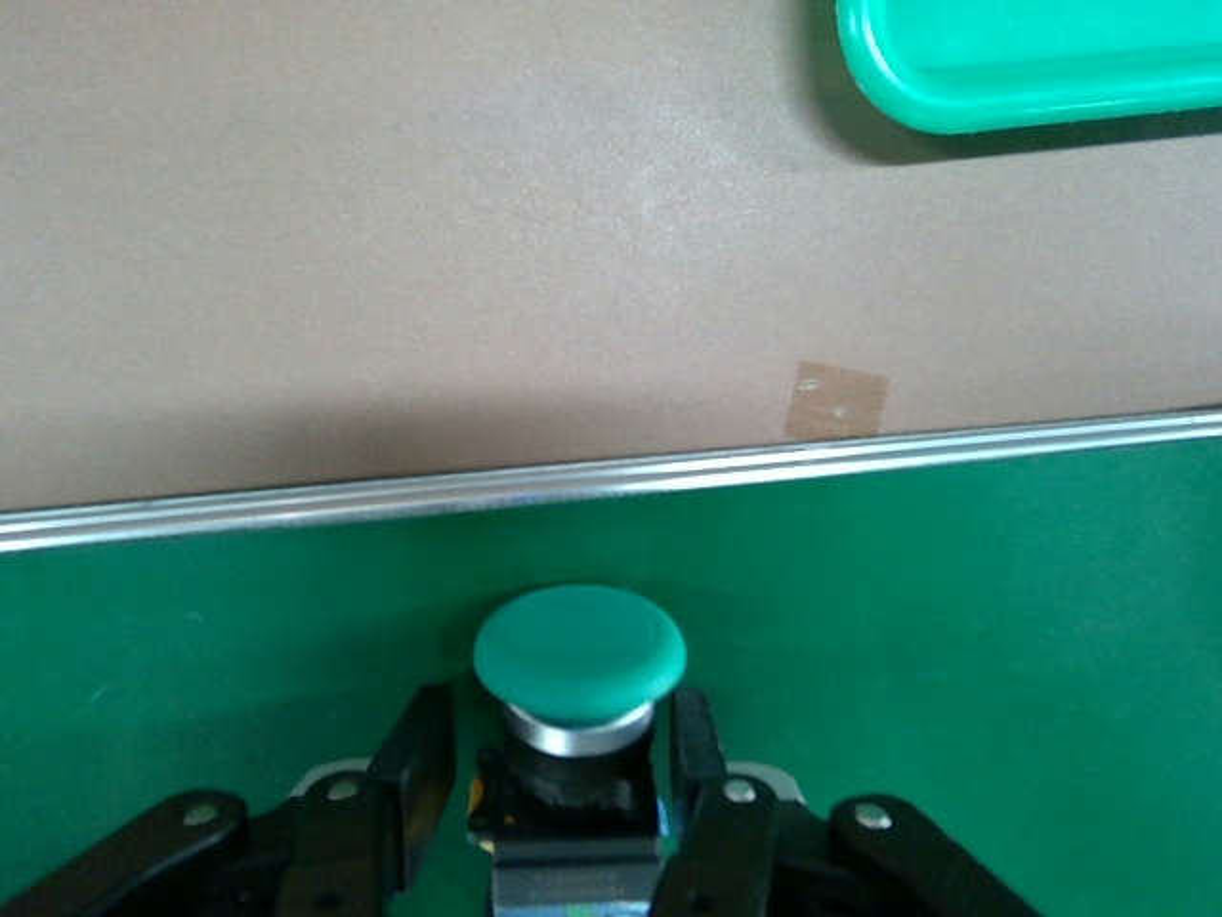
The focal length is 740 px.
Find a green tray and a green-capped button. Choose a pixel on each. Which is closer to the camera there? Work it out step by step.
Green tray: pixel (944, 65), depth ≈ 20.5 cm
Green-capped button: pixel (569, 654), depth ≈ 13.7 cm
Comparison: 13.7 < 20.5
Closer to the camera: green-capped button
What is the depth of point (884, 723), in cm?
16.9
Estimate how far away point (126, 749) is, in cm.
15.2
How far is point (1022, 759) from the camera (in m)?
0.174
